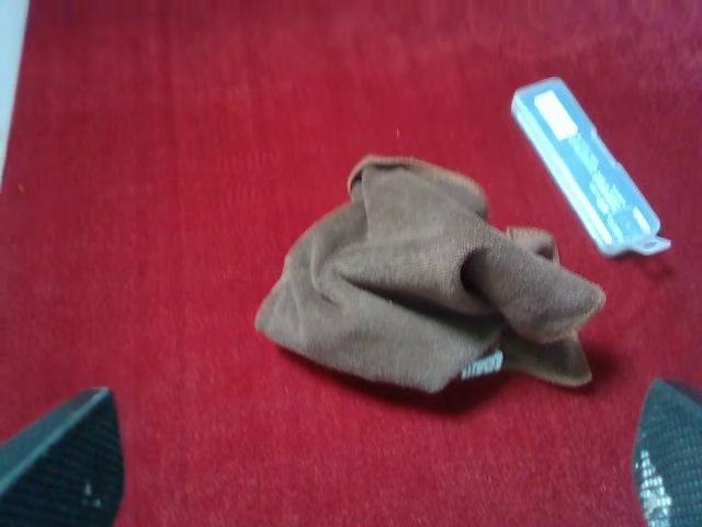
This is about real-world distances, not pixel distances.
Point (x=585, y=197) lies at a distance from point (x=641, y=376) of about 11.3 cm.
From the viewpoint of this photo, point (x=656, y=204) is 42.6 cm away.
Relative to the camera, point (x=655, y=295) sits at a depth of 39.6 cm.
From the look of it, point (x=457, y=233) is 29.9 cm from the camera.
